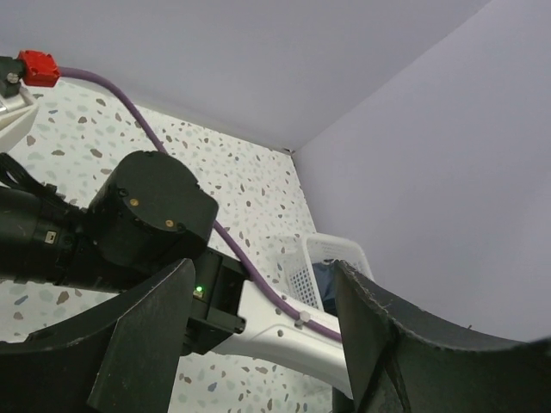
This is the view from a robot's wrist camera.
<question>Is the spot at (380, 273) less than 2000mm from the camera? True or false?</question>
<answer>True.</answer>
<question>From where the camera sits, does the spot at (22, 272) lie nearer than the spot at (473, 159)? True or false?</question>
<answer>True.</answer>
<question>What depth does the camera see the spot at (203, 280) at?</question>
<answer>Around 261mm.</answer>
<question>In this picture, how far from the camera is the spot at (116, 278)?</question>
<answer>Around 232mm.</answer>
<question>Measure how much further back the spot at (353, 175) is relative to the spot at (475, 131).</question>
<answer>Around 211mm.</answer>
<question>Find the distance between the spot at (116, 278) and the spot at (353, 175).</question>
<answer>Around 847mm.</answer>
